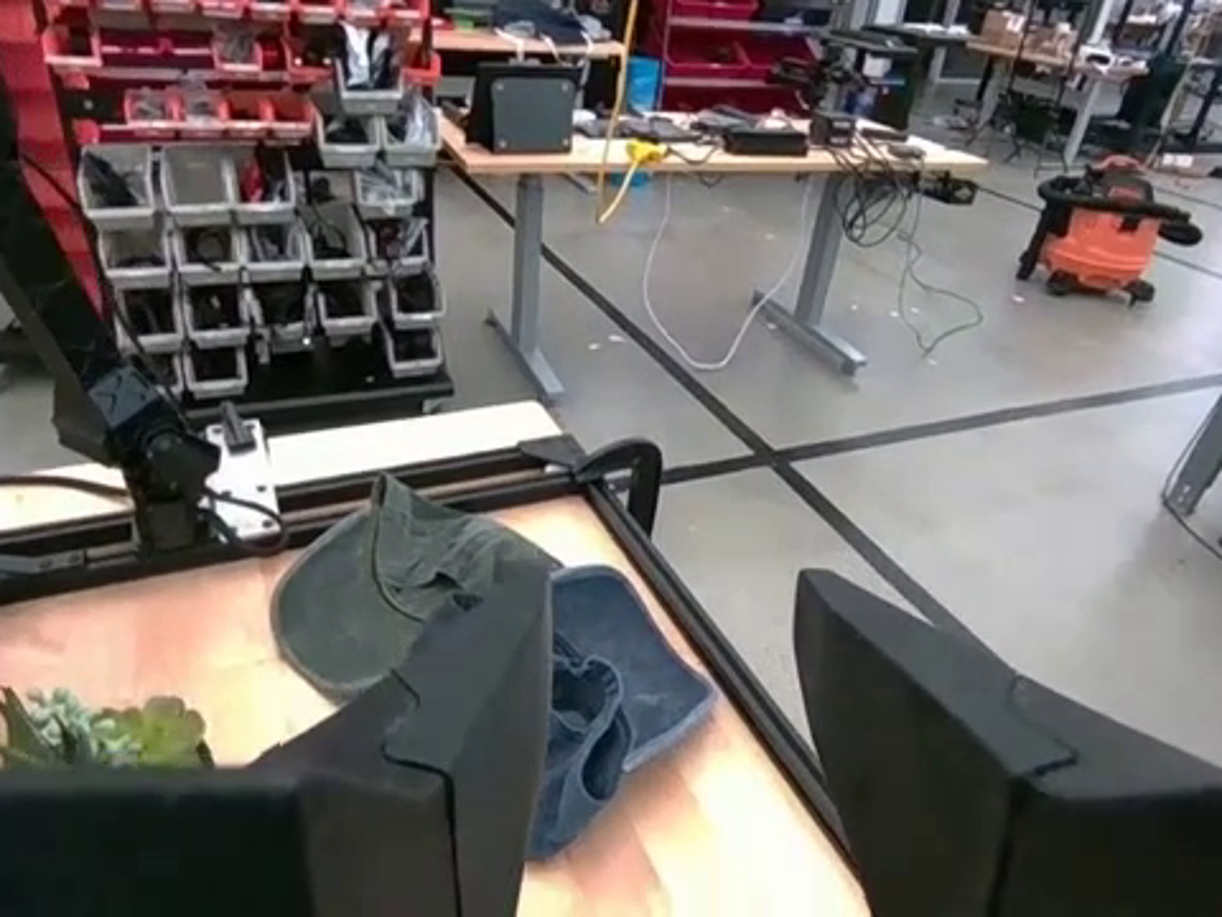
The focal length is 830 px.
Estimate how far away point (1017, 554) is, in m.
2.290
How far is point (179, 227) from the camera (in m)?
2.095
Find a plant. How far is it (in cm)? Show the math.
Position in the image: (62, 734)
Opposite edges: (6, 727), (204, 727)
Apparent span = 204 - 6 = 198 px
True span ≈ 10.1 cm
Depth = focal length · true span / apparent span = 830 · 10.1 / 198 = 42.3 cm
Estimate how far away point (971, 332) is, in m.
3.626
